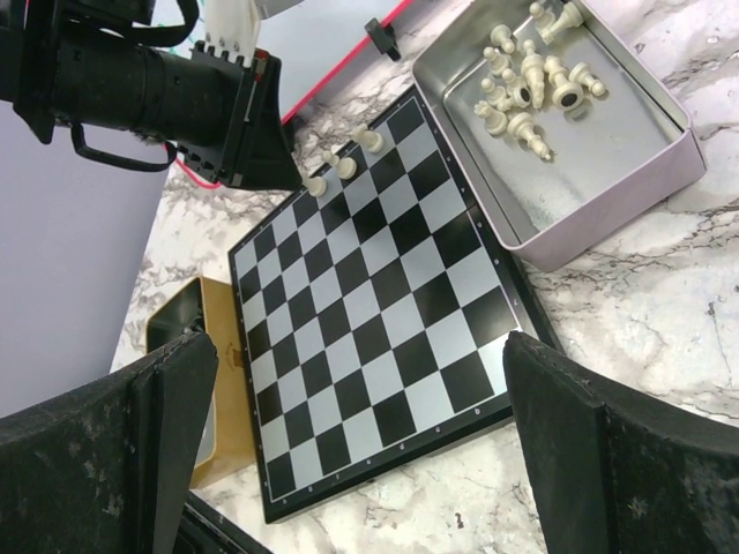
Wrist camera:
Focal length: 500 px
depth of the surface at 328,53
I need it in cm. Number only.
48.7
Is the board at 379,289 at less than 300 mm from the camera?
No
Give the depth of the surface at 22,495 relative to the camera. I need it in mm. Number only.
69
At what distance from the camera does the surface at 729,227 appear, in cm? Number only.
26.4
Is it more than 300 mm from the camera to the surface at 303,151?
Yes
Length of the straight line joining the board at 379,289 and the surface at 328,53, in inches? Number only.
9.8
